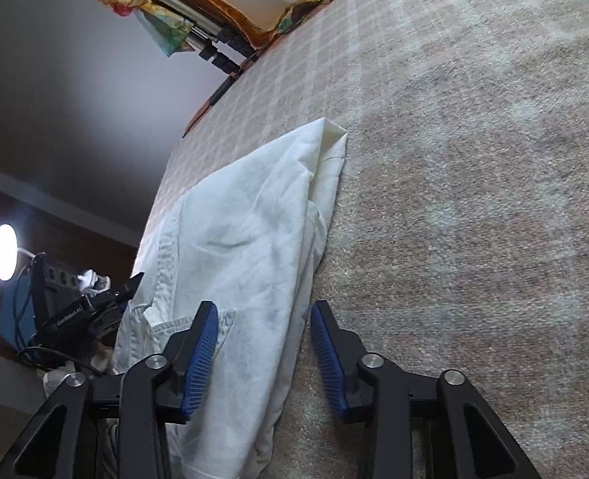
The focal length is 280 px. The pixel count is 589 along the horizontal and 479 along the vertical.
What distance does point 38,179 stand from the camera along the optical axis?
960 millimetres

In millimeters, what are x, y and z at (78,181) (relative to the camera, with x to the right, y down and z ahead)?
(-955, -259, 958)

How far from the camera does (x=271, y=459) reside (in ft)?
0.333

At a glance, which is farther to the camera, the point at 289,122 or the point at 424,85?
the point at 289,122

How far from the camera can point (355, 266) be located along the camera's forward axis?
0.117 m

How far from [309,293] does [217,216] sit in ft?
0.244

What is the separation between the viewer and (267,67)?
299 millimetres

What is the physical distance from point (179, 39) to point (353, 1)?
26.8 centimetres

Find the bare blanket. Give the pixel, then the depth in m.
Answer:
(474, 205), 0.086 m

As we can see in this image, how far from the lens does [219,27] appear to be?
12.32 inches

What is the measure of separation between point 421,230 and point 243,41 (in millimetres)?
392

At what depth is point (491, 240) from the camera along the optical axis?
0.078m

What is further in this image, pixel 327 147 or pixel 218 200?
pixel 218 200

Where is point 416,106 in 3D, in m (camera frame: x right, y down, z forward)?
(0.063, -0.065, 0.119)

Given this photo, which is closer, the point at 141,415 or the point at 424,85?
the point at 141,415

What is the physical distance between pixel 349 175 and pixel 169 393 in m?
0.123

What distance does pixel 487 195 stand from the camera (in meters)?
0.083

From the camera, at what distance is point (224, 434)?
9.7 centimetres
